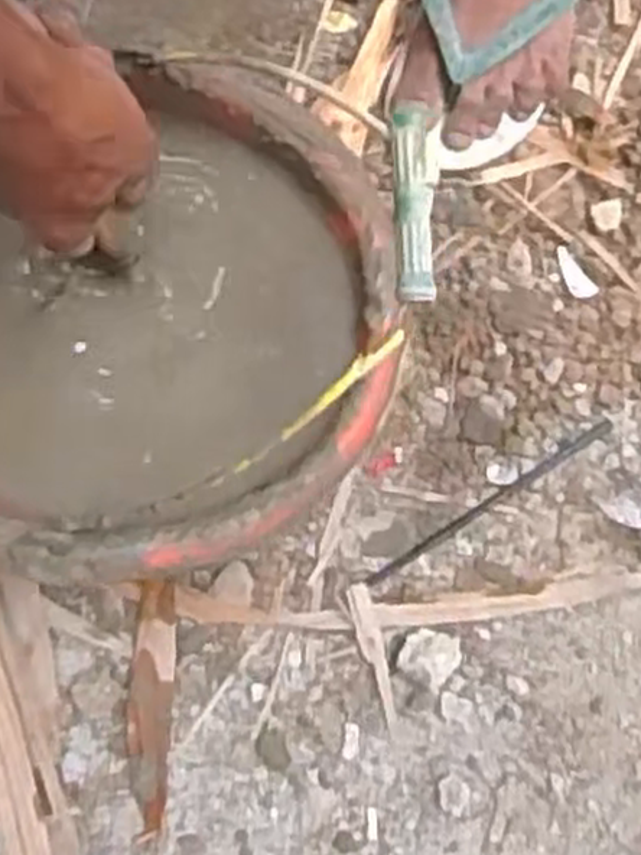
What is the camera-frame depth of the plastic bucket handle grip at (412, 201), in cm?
44.0
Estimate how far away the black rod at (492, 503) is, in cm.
73.0
